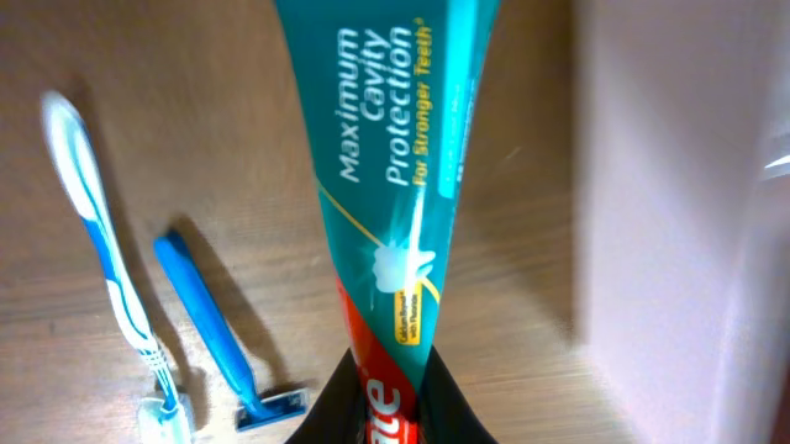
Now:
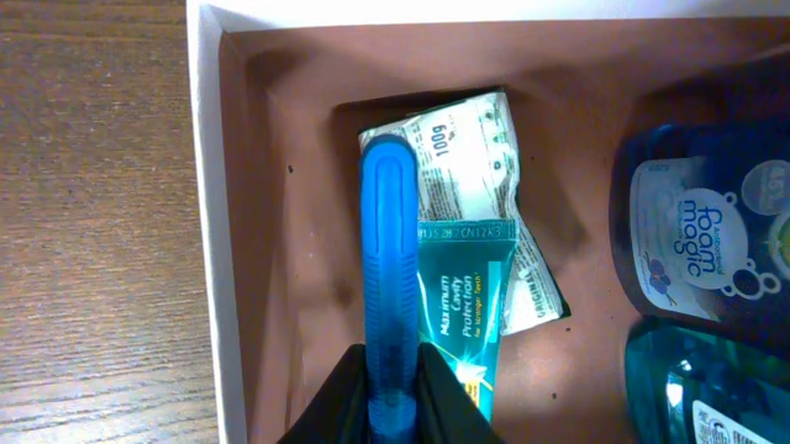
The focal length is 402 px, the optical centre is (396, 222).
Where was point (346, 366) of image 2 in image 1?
on the gripper
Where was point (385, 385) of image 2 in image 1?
moved
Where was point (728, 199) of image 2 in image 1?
out of view
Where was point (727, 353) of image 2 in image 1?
out of view
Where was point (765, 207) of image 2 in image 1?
out of view
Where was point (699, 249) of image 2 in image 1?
out of view
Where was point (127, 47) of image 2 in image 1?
out of view
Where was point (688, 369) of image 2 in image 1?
out of view
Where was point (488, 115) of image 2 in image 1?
out of view
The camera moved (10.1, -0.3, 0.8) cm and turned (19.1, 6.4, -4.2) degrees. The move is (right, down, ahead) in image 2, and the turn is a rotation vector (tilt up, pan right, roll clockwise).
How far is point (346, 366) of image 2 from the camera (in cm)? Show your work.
Same point in image 1: it moves with the camera, so can't triangulate
Depth ~ 8.1 cm
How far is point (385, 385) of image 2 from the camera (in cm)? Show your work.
Same point in image 1: it moved, so can't triangulate
Depth ~ 7.8 cm
